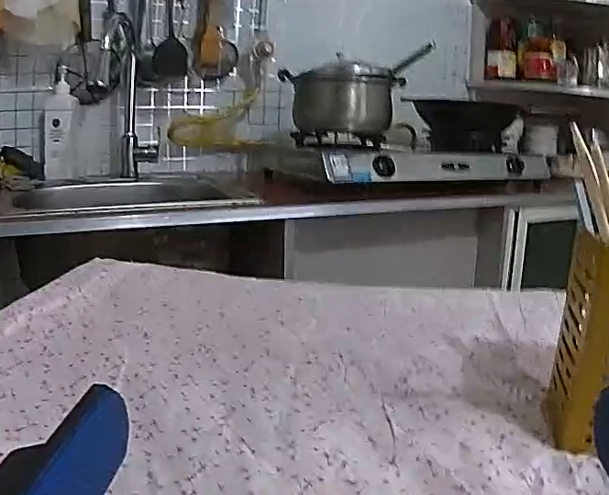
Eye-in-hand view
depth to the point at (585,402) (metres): 0.283
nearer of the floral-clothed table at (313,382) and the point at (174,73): floral-clothed table at (313,382)
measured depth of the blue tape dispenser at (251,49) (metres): Can't see any blue tape dispenser
